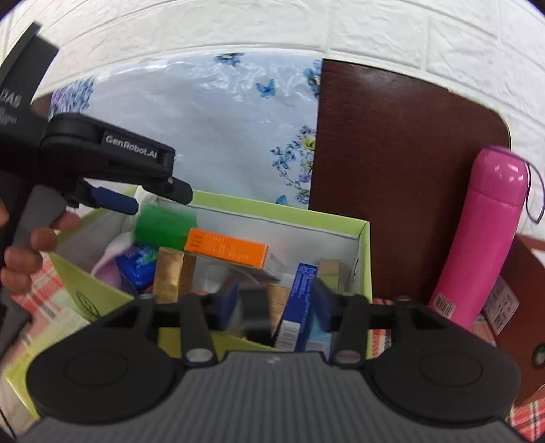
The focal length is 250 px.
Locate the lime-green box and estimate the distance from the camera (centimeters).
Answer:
[363,259], 19.3 centimeters

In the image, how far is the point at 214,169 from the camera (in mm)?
268

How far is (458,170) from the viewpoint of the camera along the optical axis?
198 mm

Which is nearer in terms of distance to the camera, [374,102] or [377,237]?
[374,102]

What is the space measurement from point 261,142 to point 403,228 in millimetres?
170

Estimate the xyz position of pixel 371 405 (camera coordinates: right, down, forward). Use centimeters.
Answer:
(2.0, 3.7, 3.9)

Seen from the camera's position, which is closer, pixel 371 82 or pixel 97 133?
pixel 97 133

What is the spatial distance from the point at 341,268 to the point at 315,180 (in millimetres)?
96

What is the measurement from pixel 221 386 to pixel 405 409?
0.128ft

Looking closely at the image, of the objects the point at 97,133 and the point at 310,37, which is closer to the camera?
the point at 97,133

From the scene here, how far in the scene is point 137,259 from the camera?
0.694 ft

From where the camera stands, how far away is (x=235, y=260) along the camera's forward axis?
7.26 inches

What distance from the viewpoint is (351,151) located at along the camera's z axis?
0.733 feet

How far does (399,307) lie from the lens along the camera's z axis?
0.081 metres

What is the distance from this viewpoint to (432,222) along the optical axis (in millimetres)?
228

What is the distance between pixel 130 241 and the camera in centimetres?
22.7

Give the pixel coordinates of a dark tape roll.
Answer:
(253,315)

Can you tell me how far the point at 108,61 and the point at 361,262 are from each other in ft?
1.405

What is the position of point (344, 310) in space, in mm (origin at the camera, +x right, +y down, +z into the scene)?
(26, 32, 87)
